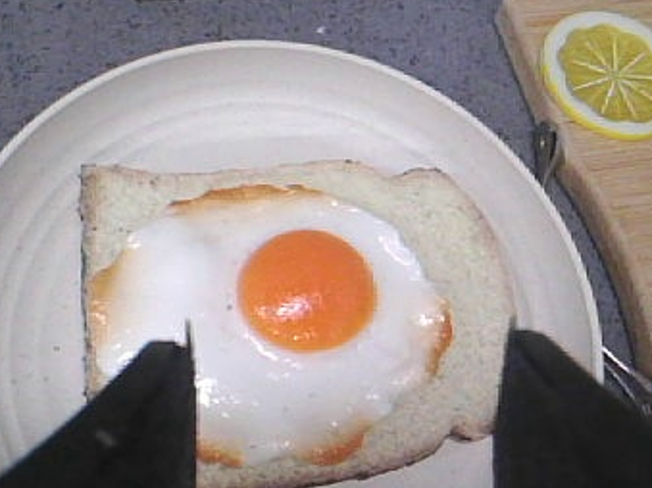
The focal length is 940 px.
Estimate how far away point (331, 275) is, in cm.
28.5
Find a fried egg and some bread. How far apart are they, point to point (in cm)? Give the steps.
Fried egg: at (314, 316), depth ≈ 27.9 cm
Bread: at (439, 219), depth ≈ 31.1 cm
Offset in the image plane ≈ 4.8 cm
Depth offset = 31.1 − 27.9 = 3.2 cm
Distance = √(offset in the image plane² + depth offset²) = √(4.8² + 3.2²) = 5.8 cm
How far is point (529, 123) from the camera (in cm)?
36.5
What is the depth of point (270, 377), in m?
0.27
